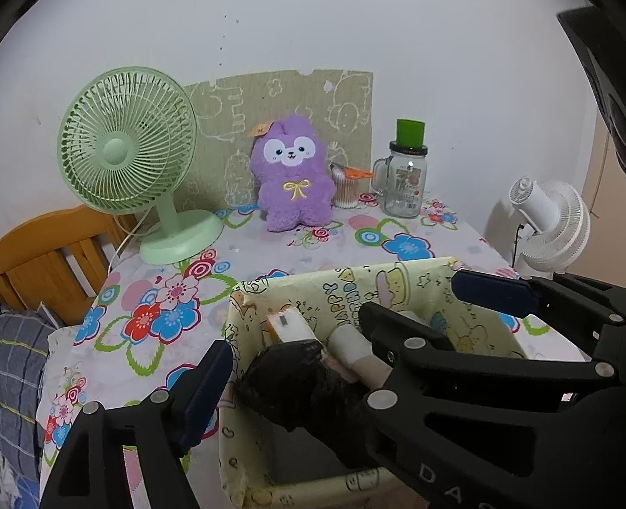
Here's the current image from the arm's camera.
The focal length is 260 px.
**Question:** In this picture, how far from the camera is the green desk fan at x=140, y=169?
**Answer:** 10.7 in.

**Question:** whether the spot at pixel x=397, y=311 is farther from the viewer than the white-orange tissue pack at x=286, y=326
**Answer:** Yes.

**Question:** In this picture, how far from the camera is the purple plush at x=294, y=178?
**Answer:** 16.7 in.

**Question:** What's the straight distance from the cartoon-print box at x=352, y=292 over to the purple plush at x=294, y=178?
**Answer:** 10.8 in.

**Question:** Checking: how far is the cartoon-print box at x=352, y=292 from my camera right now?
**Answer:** 8.3 in.

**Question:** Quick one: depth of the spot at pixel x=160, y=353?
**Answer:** 9.9 in.

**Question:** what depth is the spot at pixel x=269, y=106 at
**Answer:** 18.0 in.

